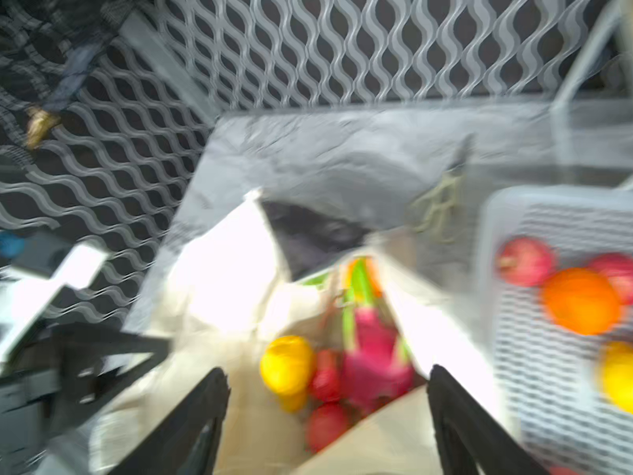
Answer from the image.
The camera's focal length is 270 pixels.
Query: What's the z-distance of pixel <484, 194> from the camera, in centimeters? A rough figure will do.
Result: 41 cm
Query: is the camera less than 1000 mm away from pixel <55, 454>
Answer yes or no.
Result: Yes
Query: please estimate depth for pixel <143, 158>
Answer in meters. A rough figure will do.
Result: 0.64 m
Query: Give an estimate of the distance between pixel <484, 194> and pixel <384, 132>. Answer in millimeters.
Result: 219 mm
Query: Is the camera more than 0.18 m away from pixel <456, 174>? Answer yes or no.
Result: Yes
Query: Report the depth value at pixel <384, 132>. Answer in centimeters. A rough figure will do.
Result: 52 cm
